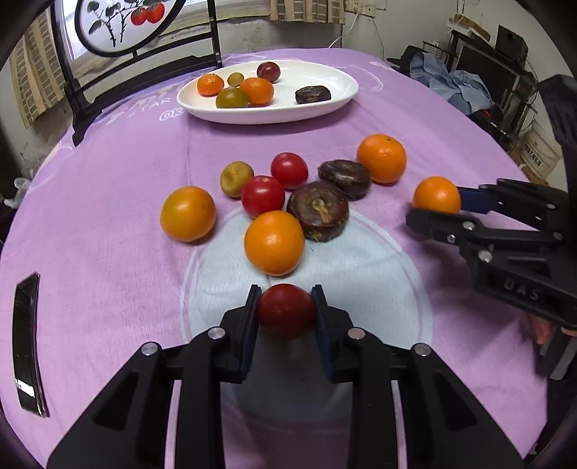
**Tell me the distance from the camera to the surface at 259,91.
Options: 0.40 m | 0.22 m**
0.22 m

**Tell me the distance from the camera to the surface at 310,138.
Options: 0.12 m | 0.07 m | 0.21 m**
0.21 m

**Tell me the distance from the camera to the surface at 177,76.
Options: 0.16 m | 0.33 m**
0.33 m

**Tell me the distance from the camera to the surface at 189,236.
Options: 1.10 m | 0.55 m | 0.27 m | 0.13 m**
0.13 m

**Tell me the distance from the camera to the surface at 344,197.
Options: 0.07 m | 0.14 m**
0.14 m

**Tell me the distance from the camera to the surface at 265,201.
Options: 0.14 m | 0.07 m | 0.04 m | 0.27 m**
0.14 m

